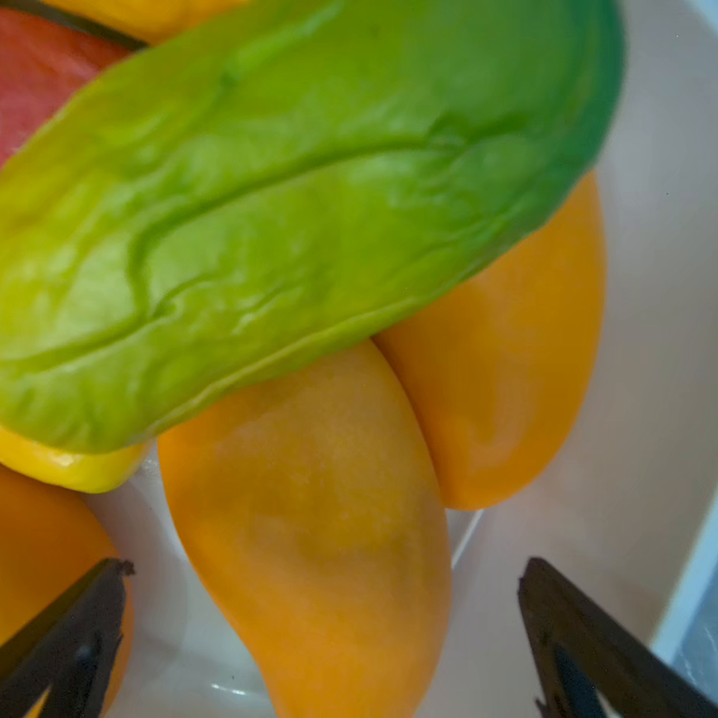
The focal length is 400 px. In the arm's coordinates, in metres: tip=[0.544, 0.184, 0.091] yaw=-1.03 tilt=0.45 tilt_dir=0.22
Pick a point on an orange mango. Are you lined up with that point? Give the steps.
Orange mango: at (306, 528)
Where the gripper would land: (321, 568)
Offset right in the image: about -0.004 m
Offset up in the image: about 0.009 m
Image right, in the arm's axes = (cos(yaw), sin(yaw)) = (cos(-1.03), sin(-1.03)) = (0.515, -0.857)
Image up, in the arm's axes = (-sin(yaw), cos(yaw)) = (0.857, 0.515)
Move = offset right * image right + offset up * image up = -0.004 * (0.515, -0.857) + 0.009 * (0.857, 0.515) = (0.006, 0.008) m
Target = tip + move = (0.544, 0.184) + (0.006, 0.008) = (0.550, 0.192) m
Distance to move = sqrt(0.006^2 + 0.008^2) = 0.010 m
Lined up (within 0.02 m)? 0.010 < 0.02, so yes
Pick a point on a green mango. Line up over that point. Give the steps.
Green mango: at (257, 217)
Where the gripper would land: (321, 568)
Offset right in the image: about -0.015 m
Offset up in the image: about 0.068 m
Image right, in the arm's axes = (cos(yaw), sin(yaw)) = (cos(-1.03), sin(-1.03)) = (0.515, -0.857)
Image up, in the arm's axes = (-sin(yaw), cos(yaw)) = (0.857, 0.515)
Move = offset right * image right + offset up * image up = -0.015 * (0.515, -0.857) + 0.068 * (0.857, 0.515) = (0.051, 0.048) m
Target = tip + move = (0.544, 0.184) + (0.051, 0.048) = (0.595, 0.232) m
Distance to move = sqrt(0.051^2 + 0.048^2) = 0.070 m
Lined up before the move (within 0.02 m)? 0.070 >= 0.02, so no
